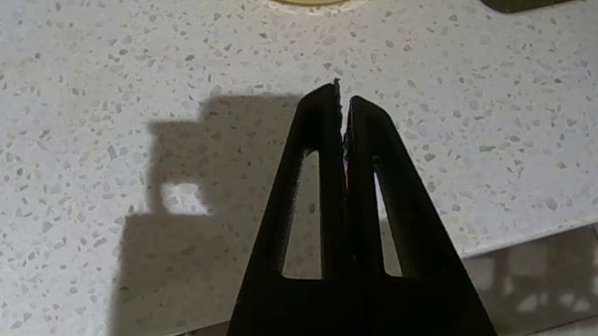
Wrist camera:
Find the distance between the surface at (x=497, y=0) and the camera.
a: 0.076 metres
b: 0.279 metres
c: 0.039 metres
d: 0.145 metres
b

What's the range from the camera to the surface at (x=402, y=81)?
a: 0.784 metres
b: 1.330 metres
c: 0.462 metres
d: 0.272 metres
d

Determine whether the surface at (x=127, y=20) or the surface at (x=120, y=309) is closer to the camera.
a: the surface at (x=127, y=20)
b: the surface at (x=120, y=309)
b

